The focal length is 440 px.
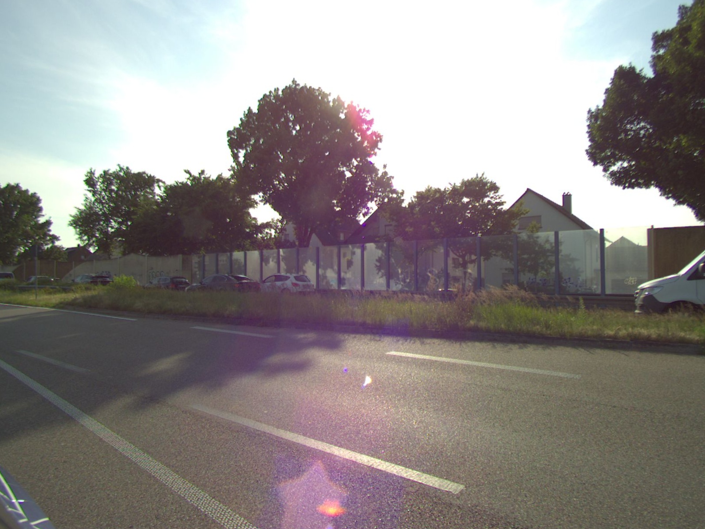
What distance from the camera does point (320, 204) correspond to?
1245 inches

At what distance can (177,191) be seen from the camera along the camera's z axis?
4863 cm

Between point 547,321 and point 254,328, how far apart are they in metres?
6.65

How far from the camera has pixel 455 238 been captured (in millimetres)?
27264

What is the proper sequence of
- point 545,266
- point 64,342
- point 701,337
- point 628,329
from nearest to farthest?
point 701,337 < point 628,329 < point 64,342 < point 545,266

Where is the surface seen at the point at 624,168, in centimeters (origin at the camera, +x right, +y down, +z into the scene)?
(1324, -454, 2149)

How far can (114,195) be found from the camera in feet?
184

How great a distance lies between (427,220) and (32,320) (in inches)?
869

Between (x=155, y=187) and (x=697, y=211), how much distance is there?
6071 cm

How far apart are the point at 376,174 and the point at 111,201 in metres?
38.7

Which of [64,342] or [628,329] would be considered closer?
[628,329]

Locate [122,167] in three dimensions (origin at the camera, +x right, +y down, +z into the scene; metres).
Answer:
(-31.23, -12.78, 60.12)

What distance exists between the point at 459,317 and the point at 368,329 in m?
2.03

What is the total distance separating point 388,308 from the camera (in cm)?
1121

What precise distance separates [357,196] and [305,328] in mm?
25798

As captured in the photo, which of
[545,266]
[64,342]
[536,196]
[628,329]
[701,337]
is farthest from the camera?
[536,196]

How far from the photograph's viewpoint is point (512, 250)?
26774 millimetres

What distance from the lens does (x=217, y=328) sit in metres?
10.8

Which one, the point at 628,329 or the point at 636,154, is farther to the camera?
the point at 636,154

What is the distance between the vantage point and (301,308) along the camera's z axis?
1128 centimetres

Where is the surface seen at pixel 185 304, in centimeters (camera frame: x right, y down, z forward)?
(-516, 121, 1374)

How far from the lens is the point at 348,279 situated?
5585cm

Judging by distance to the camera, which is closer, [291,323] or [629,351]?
[629,351]
